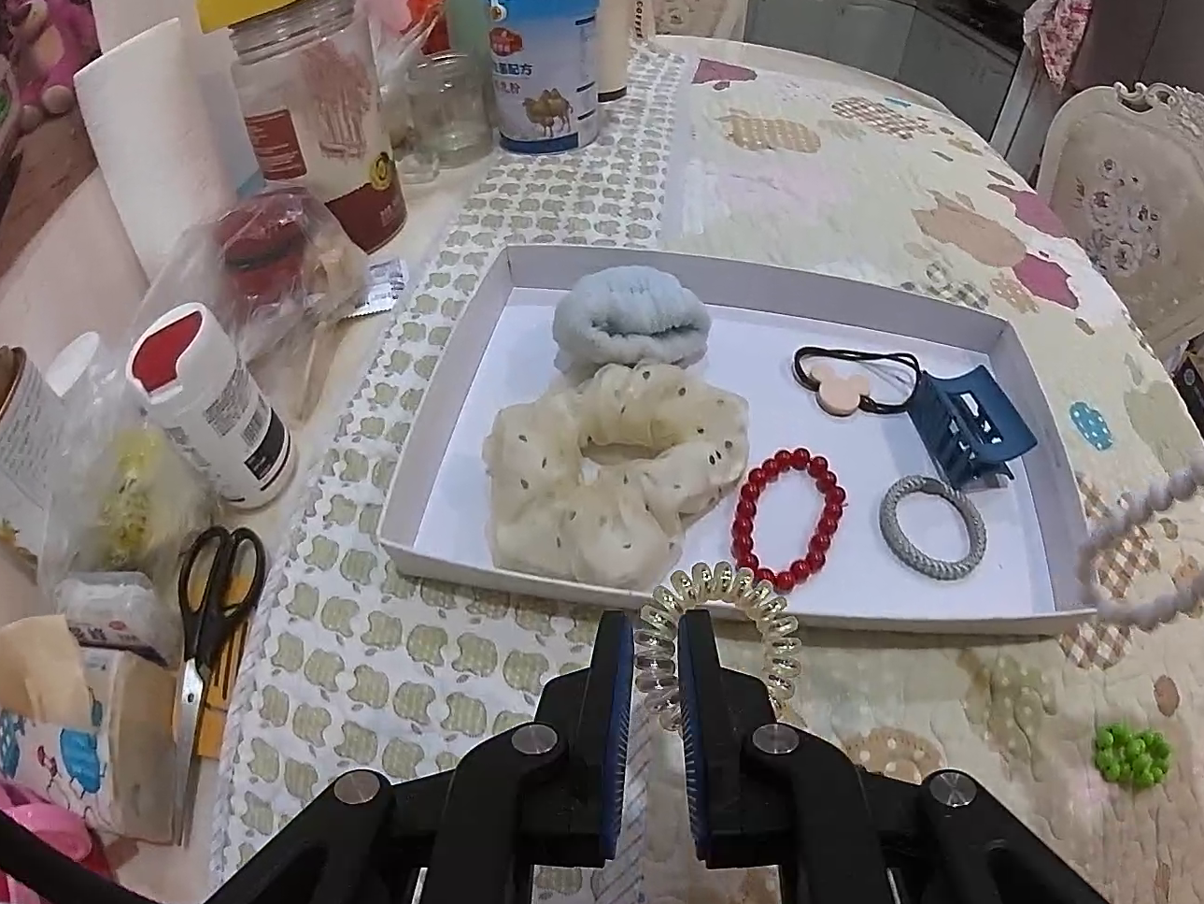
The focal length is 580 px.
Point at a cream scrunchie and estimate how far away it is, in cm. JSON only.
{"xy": [565, 516], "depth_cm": 23.1}
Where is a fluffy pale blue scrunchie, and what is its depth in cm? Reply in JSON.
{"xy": [622, 314], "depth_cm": 27.7}
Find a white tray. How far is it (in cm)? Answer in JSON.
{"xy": [768, 309], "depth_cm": 34.9}
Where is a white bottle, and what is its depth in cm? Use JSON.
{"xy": [191, 381], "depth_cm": 18.6}
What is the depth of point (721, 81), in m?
0.610
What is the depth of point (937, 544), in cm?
26.4
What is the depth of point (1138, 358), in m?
0.374
